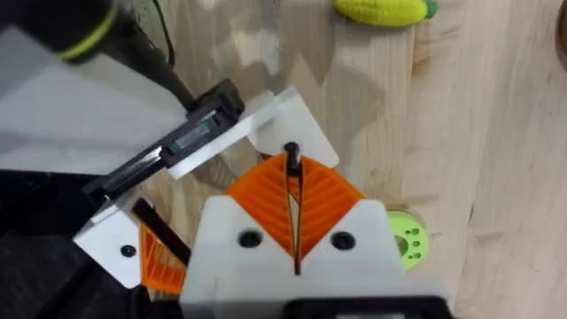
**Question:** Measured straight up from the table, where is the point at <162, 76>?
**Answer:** Around 174 millimeters.

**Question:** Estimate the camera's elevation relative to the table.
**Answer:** Around 364 millimeters.

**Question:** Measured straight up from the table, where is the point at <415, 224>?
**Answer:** Around 22 millimeters.

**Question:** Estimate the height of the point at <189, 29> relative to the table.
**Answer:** Around 0 millimeters.

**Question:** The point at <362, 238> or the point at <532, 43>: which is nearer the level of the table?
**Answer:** The point at <532, 43>.

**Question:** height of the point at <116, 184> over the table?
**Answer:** Around 198 millimeters.

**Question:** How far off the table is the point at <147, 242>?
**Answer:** Around 183 millimeters.

